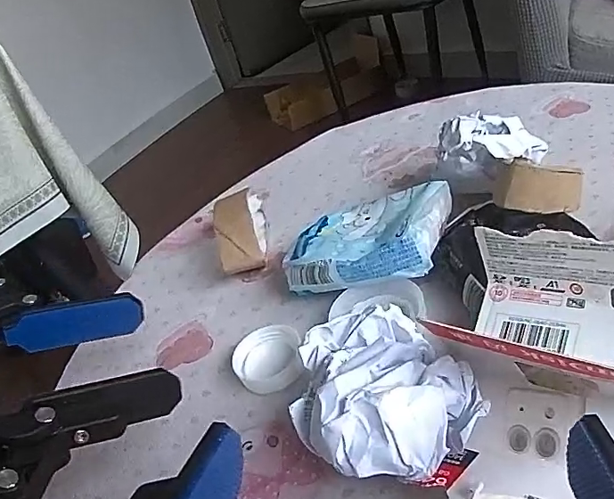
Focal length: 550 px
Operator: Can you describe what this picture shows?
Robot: A round table with a pale, pink-patterned cover is scattered with crumpled paper, packaging, a white lid and pieces of brown cardboard, with blue and black gripper parts at the edges of the view.
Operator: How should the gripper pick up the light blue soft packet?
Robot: Gently, by its sides, without squeezing hard.
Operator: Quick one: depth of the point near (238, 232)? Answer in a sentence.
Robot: Looking through the camera, the point near (238, 232) is about 28.1 cm away.
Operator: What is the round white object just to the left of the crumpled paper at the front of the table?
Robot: It is a white plastic lid or cap.
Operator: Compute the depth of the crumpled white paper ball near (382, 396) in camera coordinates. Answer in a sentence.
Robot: Looking through the camera, the crumpled white paper ball near (382, 396) is about 15.1 cm away.
